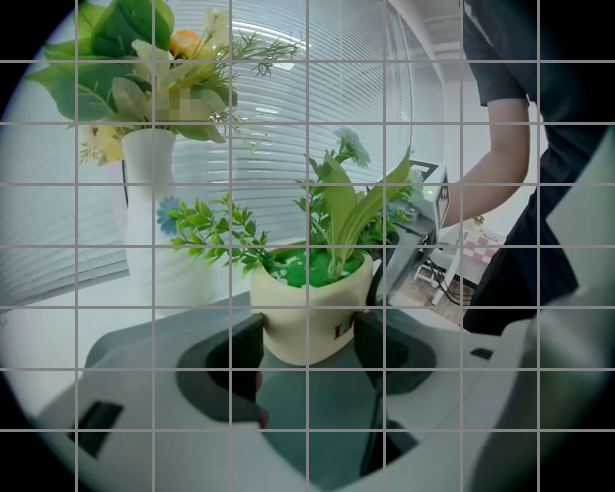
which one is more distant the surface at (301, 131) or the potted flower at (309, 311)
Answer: surface at (301, 131)
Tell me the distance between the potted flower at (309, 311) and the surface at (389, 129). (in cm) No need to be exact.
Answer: 71
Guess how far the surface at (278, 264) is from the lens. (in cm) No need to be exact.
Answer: 10
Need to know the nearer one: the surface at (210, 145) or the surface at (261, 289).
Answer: surface at (261, 289)
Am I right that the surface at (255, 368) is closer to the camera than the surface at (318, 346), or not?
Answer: yes
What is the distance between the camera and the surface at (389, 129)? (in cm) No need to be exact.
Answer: 45
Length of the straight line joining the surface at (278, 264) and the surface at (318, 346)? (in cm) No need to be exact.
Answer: 7
